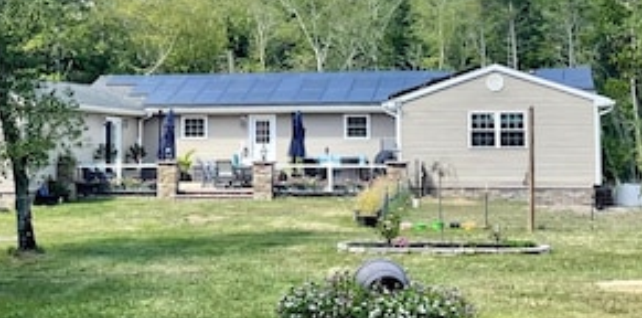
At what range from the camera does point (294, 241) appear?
1772cm

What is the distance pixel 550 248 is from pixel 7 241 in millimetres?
9515

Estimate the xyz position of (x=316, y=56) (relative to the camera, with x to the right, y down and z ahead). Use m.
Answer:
(-0.27, -5.68, 56.79)

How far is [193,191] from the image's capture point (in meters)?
28.7

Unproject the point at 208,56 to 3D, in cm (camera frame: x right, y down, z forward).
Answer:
(-619, -565, 5596)

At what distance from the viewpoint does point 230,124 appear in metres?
34.5

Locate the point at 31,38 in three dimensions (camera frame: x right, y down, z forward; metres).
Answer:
(-4.39, -1.83, 15.18)

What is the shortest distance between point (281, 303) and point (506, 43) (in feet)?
155

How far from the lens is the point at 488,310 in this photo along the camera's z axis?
1066 centimetres

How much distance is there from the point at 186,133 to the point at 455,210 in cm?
1264

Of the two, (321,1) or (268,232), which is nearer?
(268,232)

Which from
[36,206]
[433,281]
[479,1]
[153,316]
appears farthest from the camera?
[479,1]

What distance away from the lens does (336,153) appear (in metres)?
33.6

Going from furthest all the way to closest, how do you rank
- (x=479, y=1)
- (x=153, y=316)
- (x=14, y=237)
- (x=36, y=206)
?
(x=479, y=1) > (x=36, y=206) > (x=14, y=237) > (x=153, y=316)

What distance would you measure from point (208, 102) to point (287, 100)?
270 cm

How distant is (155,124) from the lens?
115ft

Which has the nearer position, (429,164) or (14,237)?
(14,237)

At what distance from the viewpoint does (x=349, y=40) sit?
5667cm

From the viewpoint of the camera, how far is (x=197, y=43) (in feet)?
182

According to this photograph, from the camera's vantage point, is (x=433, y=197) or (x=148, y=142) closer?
(x=433, y=197)

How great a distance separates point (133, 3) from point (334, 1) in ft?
37.3

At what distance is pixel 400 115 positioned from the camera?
1163 inches

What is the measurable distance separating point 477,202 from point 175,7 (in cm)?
3148
